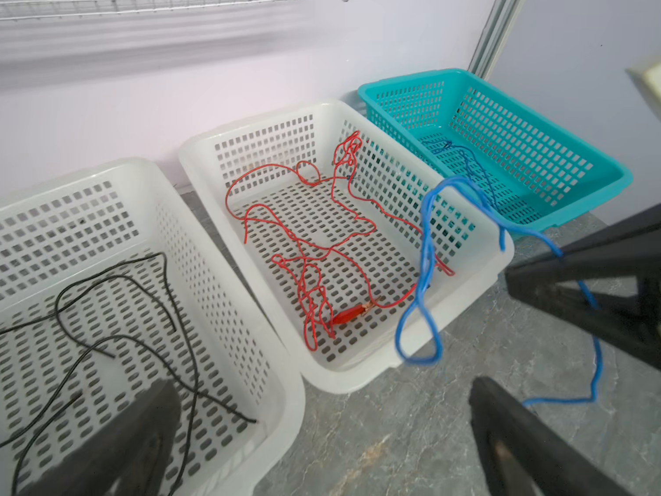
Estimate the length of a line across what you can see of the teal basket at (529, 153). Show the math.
Real size ≈ 35.9 cm
Opposite edges: (380, 80), (593, 209)
Apparent size = √((593 - 380)² + (209 - 80)²) = 249 px
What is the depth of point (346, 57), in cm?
50.8
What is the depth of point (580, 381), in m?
0.333
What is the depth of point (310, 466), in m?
0.271
